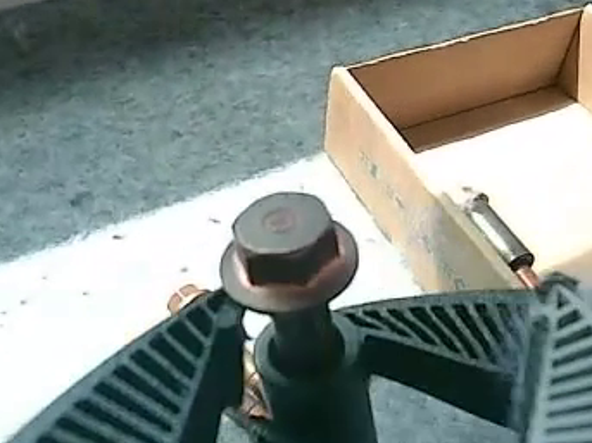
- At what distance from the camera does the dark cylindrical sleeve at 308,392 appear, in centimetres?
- Roughly 12cm.
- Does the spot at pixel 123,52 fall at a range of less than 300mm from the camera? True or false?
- False.
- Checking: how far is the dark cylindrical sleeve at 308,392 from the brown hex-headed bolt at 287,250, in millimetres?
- Roughly 29mm.
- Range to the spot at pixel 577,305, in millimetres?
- Roughly 116mm.
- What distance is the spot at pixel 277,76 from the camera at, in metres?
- Roughly 0.42m.
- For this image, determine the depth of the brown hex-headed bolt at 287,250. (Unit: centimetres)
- Roughly 11cm.
